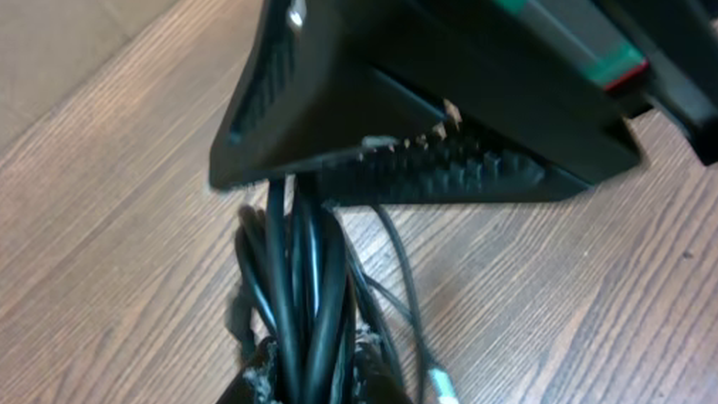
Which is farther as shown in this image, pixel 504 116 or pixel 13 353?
pixel 13 353

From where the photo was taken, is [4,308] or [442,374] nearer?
[442,374]

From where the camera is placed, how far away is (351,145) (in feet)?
0.268

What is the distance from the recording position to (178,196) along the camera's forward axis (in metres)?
0.446

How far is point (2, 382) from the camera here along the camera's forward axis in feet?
1.289

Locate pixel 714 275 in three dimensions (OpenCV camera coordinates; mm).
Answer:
(278, 58, 382)

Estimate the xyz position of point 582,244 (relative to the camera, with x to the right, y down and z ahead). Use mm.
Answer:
(185, 35, 398)

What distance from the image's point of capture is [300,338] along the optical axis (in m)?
0.088

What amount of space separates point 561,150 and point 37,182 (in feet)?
1.775

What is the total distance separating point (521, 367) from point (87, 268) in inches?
15.67

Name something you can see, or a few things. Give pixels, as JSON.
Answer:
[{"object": "cables", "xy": [307, 298]}]

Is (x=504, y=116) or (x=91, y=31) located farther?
(x=91, y=31)

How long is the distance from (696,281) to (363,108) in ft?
1.364

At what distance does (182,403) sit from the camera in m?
0.376

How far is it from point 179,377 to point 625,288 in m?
0.374

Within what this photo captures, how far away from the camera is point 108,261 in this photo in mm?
427

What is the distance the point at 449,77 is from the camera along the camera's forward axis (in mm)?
61

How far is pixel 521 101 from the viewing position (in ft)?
0.221
